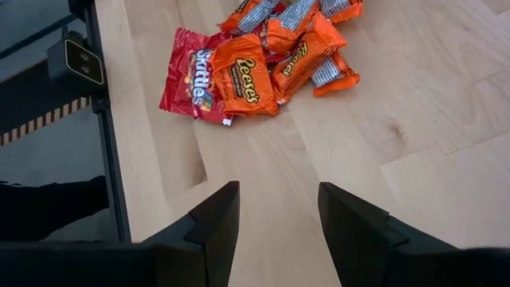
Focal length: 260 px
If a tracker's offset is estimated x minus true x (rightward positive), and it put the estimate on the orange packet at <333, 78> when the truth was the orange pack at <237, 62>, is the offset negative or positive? positive
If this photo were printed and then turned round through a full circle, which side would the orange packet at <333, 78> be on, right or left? right
